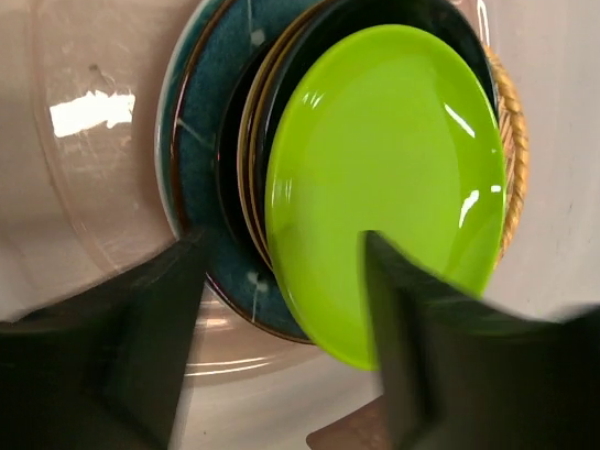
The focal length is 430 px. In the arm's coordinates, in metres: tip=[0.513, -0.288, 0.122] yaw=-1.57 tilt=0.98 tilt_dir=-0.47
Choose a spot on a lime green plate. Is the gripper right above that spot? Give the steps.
Lime green plate: pixel (388, 146)
Going straight down, the gripper lands at: (250, 230)
Error right in the image ~ 0.068 m
Error up in the image ~ 0.034 m
Image right, in the arm's axes = (cos(yaw), sin(yaw)) = (cos(-1.57), sin(-1.57)) = (0.001, -1.000)
Image up, in the arm's axes = (-sin(yaw), cos(yaw)) = (1.000, 0.001)
Move = error right * image right + error up * image up = 0.068 * (0.001, -1.000) + 0.034 * (1.000, 0.001) = (0.034, -0.068) m
Goal = tip + move = (0.513, -0.288) + (0.034, -0.068) = (0.547, -0.356) m
Distance to move = sqrt(0.034**2 + (-0.068)**2) = 0.076 m
Lined up (within 0.02 m)? 0.076 >= 0.02, so no
